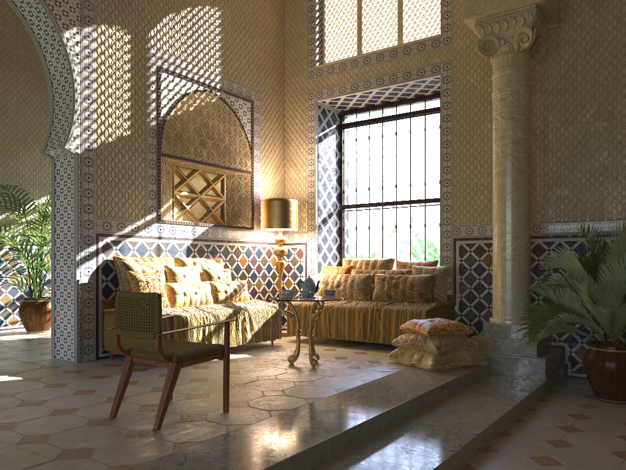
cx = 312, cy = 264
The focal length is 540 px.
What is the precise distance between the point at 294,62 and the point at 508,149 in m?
5.63

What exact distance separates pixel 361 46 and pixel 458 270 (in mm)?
5134

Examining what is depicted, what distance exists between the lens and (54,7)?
305 inches

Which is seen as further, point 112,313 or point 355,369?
point 112,313

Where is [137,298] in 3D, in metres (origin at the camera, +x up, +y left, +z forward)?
(-0.31, 1.61, 4.96)

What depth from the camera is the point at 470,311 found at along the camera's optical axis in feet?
31.8

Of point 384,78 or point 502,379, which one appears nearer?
point 502,379

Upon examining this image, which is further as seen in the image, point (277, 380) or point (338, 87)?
point (338, 87)

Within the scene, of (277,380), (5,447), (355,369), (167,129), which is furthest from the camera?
(167,129)

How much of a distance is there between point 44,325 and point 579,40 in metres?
11.5

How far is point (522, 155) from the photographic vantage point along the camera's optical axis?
8.39 m

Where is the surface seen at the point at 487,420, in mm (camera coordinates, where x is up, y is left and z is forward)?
(-1638, -1841, 5710)

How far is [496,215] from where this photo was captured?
859 cm

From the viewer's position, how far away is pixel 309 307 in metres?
10.1

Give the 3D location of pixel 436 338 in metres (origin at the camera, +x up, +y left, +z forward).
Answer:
(-1.02, -1.73, 7.55)

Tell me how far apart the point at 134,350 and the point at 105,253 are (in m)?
3.66

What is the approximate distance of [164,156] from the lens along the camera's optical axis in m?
9.39

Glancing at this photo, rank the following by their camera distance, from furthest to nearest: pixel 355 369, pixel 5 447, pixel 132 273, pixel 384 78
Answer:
pixel 384 78 > pixel 132 273 > pixel 355 369 > pixel 5 447

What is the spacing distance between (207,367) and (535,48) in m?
7.12

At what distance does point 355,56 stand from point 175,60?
3.66 metres

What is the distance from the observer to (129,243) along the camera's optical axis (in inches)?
346

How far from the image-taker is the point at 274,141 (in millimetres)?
11847

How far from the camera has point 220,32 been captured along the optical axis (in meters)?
10.5
